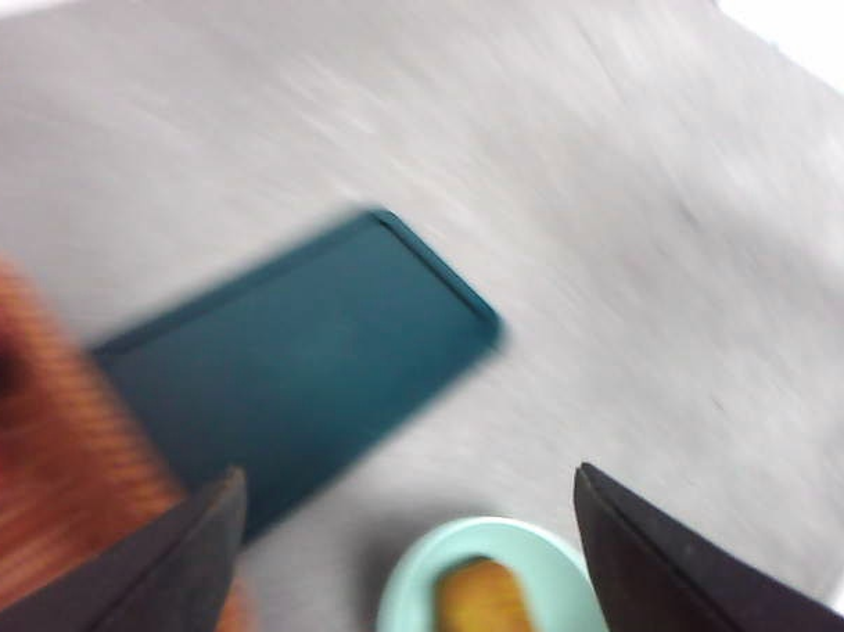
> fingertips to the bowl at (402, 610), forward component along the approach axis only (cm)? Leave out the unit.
16.9
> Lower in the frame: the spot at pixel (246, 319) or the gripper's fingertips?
the gripper's fingertips
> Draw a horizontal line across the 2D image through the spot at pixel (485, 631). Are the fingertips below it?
no
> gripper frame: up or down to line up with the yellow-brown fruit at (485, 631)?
down
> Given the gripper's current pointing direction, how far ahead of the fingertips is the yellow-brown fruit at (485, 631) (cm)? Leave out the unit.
13.9
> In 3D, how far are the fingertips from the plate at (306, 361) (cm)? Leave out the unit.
30.9
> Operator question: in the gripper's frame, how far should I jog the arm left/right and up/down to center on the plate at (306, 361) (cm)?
left by 7.2 / down by 9.5
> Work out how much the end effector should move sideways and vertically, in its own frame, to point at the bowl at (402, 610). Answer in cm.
left by 0.7 / down by 19.6
